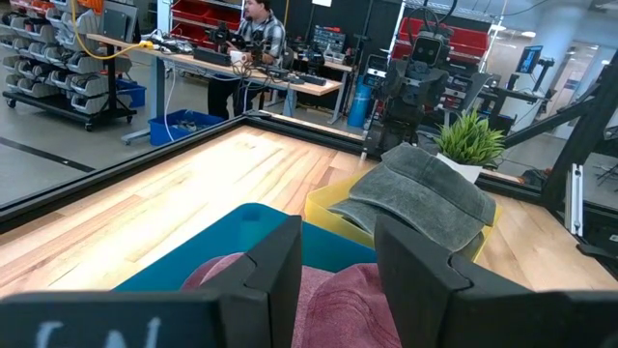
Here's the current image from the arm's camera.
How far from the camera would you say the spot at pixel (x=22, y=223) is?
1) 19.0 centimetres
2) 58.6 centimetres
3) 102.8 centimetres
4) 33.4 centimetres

4)

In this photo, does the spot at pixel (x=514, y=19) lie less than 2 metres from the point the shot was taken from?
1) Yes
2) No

2)

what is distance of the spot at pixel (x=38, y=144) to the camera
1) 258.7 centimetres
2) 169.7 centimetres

1)

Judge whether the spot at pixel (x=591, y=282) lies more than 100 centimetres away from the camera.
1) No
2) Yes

1)

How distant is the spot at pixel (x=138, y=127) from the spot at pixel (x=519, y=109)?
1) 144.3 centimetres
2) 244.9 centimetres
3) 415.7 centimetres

3)

